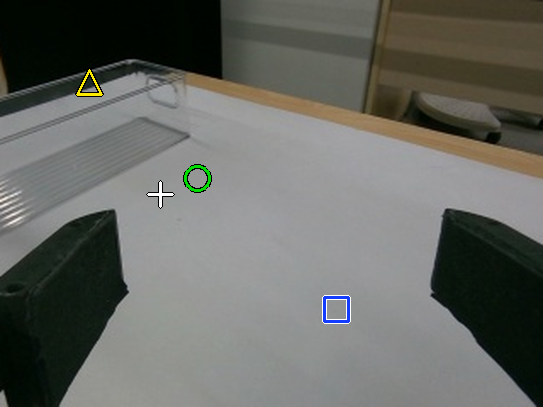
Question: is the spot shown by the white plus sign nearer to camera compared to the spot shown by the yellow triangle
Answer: Yes.

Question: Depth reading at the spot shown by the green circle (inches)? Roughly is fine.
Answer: 14 inches.

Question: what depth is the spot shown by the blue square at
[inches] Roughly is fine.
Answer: 9 inches.

